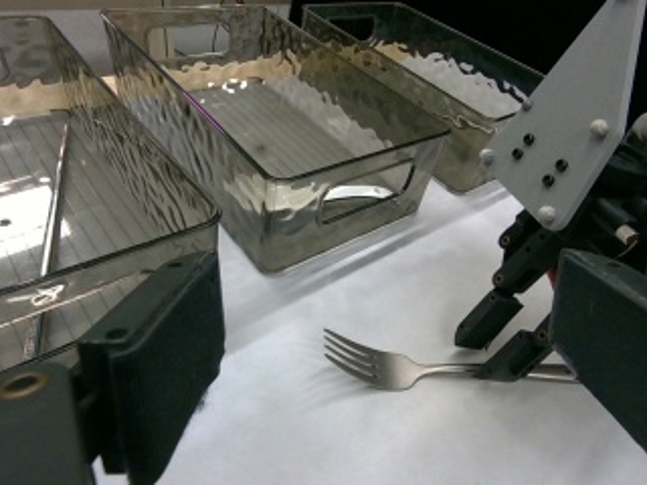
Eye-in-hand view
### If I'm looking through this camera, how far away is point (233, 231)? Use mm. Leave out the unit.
299

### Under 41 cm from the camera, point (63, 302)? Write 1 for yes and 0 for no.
1

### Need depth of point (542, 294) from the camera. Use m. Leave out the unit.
0.310

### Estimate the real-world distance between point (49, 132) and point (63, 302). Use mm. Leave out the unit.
238

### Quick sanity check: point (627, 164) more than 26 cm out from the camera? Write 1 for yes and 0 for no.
0

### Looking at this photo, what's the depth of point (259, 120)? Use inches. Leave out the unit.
16.6

